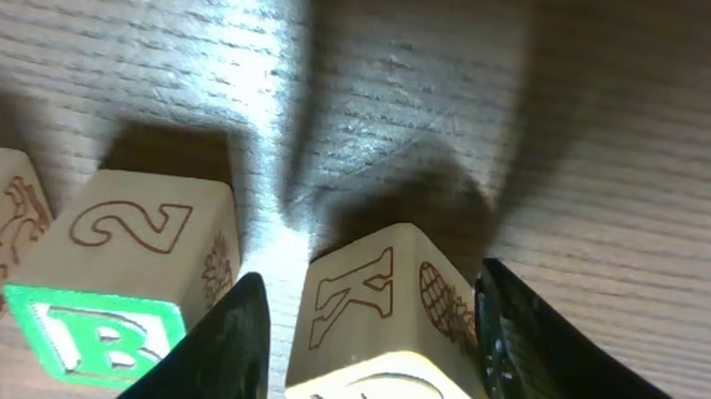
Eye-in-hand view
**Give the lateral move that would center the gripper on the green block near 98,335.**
Probably 0.046 m left.

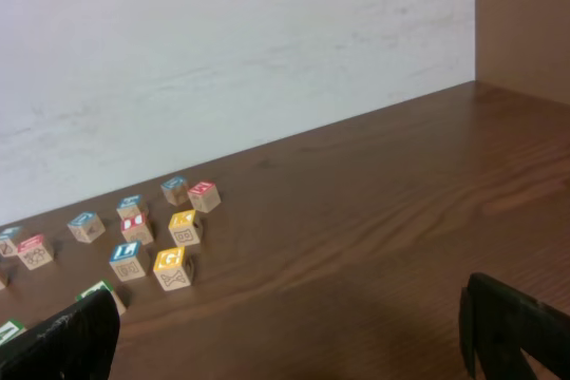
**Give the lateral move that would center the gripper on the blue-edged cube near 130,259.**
Probably 0.167 m left.

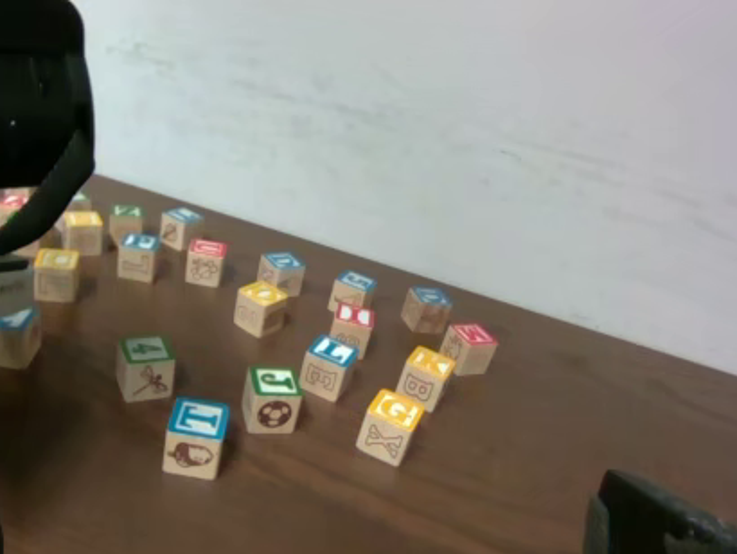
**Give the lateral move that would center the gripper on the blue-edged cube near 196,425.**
Probably 0.049 m left.

